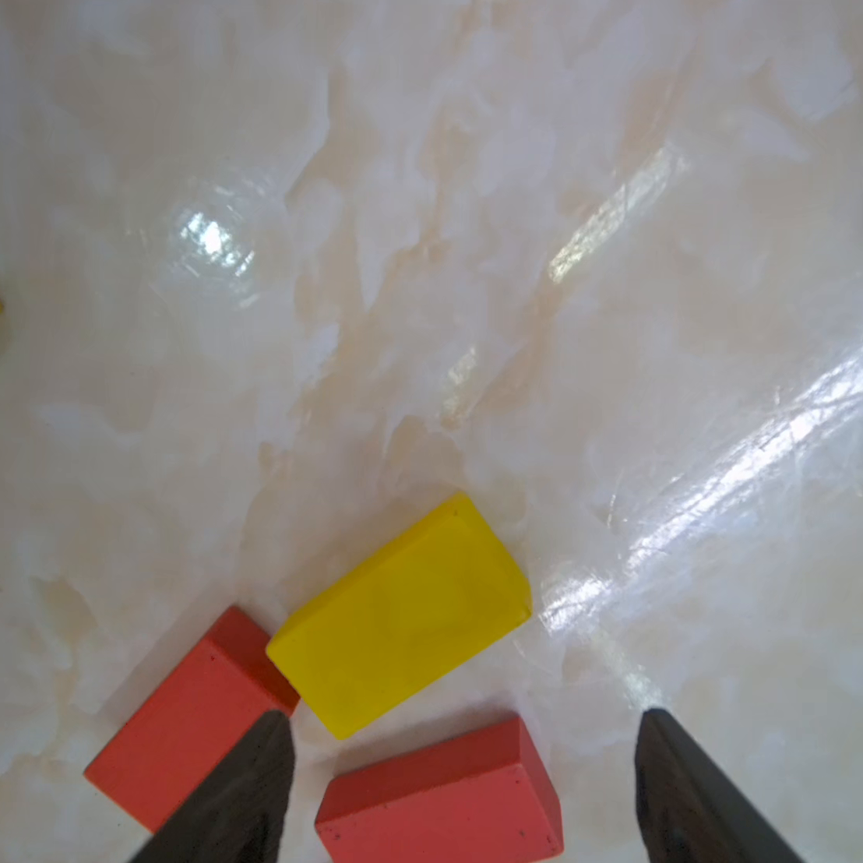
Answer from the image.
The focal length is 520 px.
For the red block at column 437, row 807, give the up-or-down offset from the gripper's boresight in the wrist image. Tell me briefly. Should be 56 millimeters down.
sideways move needed to align with the red block at column 437, row 807? Tell me briefly. 9 millimeters to the left, approximately.
What is the forward (approach-axis) distance from the jaw tips to the red block at column 437, row 807? Tell me briefly. Something like 20 millimeters.
